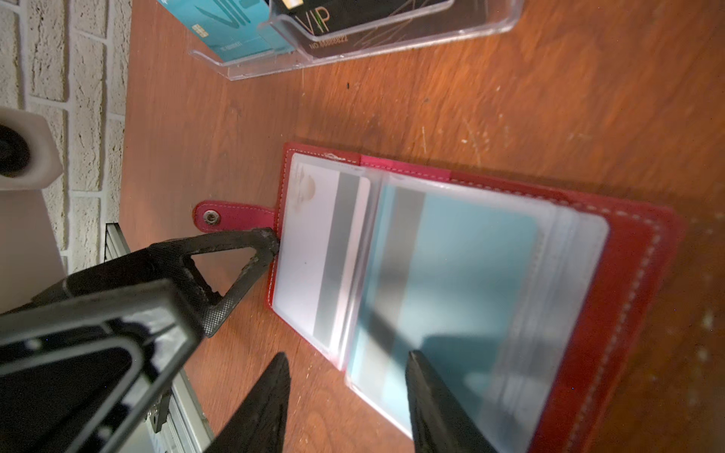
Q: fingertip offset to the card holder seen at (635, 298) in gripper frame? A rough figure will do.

right 0.08 metres, then up 0.04 metres, then back 0.01 metres

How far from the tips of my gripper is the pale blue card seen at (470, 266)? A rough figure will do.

0.06 metres

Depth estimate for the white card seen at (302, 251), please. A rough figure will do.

0.14 metres

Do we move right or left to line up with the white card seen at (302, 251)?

left

